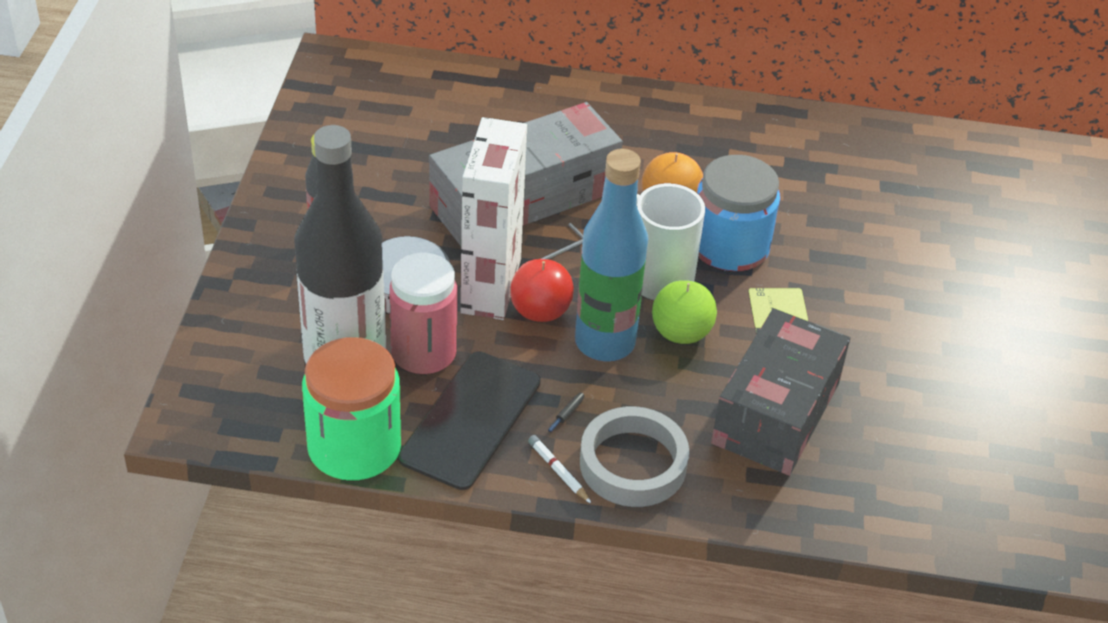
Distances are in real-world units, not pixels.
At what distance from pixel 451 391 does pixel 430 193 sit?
0.872ft

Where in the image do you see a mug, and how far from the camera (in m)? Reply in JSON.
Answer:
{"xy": [670, 235], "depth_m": 1.653}

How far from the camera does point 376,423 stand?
58.63 inches

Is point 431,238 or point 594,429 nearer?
point 594,429

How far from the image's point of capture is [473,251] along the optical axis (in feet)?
5.342

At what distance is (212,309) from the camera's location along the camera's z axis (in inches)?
66.14

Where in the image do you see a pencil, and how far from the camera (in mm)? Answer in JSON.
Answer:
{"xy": [557, 466], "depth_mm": 1552}

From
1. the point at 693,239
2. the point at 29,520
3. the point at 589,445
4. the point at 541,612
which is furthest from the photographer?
the point at 541,612

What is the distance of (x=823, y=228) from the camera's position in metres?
1.804

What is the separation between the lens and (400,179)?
1826 millimetres

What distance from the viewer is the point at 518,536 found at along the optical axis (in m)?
2.473

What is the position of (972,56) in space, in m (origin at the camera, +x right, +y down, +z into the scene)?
(0.485, -0.296, 1.983)

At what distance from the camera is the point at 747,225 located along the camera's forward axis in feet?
5.576

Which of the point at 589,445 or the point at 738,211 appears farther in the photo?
the point at 738,211

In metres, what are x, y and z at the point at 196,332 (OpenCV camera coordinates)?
(-0.347, 0.021, 1.657)

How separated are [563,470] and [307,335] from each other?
261mm

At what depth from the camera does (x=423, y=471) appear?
154.3 cm

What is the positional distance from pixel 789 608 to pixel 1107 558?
0.923 meters

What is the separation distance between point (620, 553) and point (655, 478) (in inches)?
37.51
